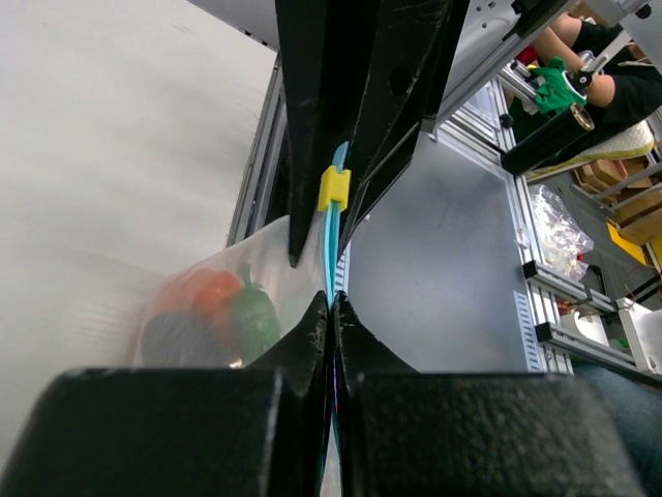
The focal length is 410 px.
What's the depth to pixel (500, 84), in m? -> 1.139 metres.
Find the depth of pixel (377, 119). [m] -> 0.142 metres.
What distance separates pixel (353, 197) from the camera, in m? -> 0.155 metres.
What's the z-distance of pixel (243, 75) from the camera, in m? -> 0.579 metres.
